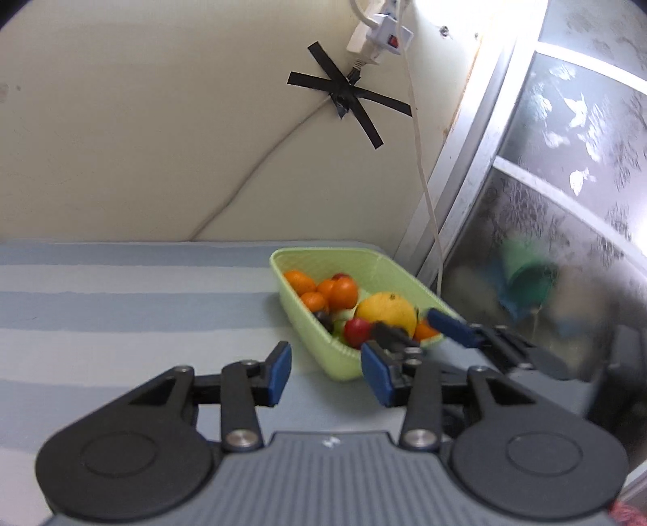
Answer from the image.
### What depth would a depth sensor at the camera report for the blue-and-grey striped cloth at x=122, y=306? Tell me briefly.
Estimated at 24.7 cm.

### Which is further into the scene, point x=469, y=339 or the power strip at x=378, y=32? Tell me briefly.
The power strip at x=378, y=32, it's more distant.

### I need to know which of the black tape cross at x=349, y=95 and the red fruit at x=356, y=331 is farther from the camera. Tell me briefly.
Farther: the black tape cross

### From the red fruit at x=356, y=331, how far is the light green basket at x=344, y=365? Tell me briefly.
Roughly 3.4 cm.

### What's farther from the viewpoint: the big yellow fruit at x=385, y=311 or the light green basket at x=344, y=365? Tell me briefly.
I'd go with the big yellow fruit.

